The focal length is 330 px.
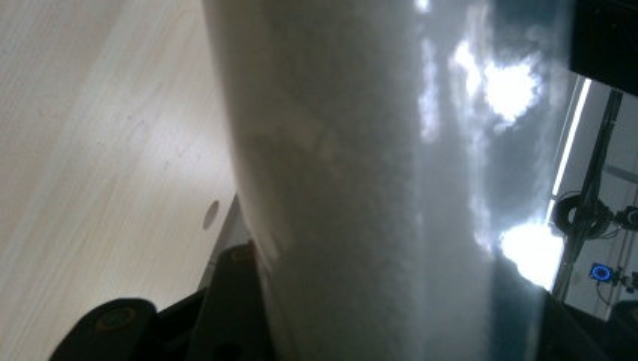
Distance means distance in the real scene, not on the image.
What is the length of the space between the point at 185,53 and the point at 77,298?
241 mm

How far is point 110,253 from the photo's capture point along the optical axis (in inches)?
12.08

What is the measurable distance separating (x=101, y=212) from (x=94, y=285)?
7.7cm

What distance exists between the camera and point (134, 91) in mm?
260

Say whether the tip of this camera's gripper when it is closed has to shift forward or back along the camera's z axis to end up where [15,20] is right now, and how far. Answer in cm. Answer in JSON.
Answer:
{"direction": "forward", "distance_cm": 4.7}

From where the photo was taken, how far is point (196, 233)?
52.9 centimetres

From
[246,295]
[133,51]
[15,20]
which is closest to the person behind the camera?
[246,295]

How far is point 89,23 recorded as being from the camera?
0.198 meters

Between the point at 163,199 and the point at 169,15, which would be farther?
the point at 163,199

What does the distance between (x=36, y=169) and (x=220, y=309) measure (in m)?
0.208

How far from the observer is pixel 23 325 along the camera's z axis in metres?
0.233

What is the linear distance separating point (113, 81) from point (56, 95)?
4.6 cm

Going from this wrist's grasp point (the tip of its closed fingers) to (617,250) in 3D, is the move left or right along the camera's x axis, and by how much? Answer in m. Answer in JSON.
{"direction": "right", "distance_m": 1.505}

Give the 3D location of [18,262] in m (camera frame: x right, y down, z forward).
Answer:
(-0.193, 0.053, 0.209)

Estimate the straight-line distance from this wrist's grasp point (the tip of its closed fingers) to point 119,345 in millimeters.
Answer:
75

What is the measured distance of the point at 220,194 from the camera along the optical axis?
22.95 inches

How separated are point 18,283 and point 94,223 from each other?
0.063m

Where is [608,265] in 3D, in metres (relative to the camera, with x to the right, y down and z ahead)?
(1.469, 0.432, 1.644)

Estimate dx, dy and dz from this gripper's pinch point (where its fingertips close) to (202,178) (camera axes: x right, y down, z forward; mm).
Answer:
(-175, -9, 357)

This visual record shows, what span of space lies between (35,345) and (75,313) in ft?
0.121

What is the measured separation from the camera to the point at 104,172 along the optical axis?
10.20 inches

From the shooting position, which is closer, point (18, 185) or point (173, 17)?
point (18, 185)

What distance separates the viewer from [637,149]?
5.818ft

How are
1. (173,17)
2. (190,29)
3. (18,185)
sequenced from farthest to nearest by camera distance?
1. (190,29)
2. (173,17)
3. (18,185)

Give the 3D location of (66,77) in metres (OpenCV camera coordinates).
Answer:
(-0.152, -0.062, 0.196)

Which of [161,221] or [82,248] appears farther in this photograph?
[161,221]

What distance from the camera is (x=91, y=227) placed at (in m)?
0.265
